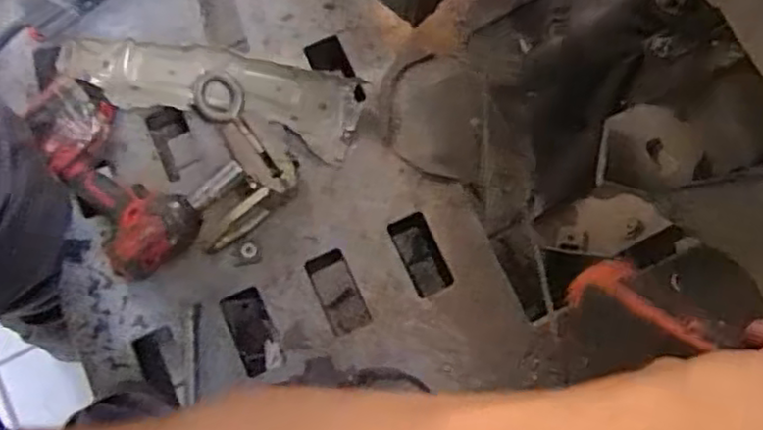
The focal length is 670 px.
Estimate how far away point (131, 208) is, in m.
0.828
